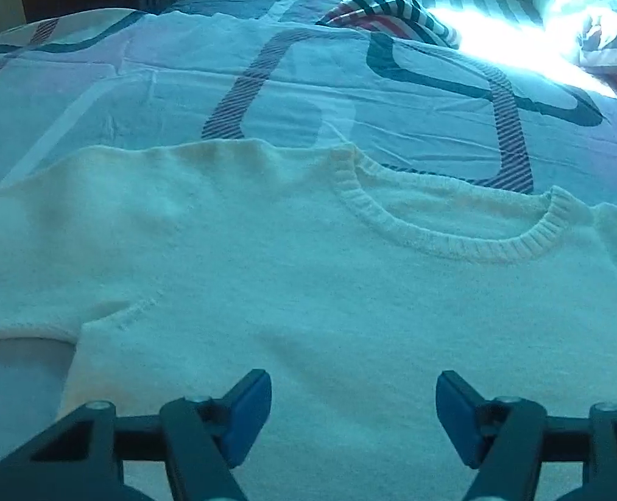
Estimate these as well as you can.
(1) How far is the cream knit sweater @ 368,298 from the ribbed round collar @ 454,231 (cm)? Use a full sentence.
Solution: The vector from the cream knit sweater @ 368,298 to the ribbed round collar @ 454,231 has a length of 7.8 cm.
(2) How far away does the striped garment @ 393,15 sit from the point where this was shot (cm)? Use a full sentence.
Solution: The striped garment @ 393,15 sits 83.6 cm from the camera.
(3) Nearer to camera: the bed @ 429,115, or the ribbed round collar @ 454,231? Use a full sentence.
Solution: Out of the bed @ 429,115 and the ribbed round collar @ 454,231, closest to the camera is the ribbed round collar.
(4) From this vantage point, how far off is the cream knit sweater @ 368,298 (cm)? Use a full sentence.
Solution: The z-distance from the camera to the cream knit sweater @ 368,298 is 23.6 cm.
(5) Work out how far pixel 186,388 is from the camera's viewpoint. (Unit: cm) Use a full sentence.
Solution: Pixel 186,388 is at a depth of 19.3 cm.
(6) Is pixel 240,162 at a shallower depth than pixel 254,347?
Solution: no
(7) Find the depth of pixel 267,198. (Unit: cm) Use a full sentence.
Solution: Seen from the camera, pixel 267,198 lies at a depth of 28.2 cm.
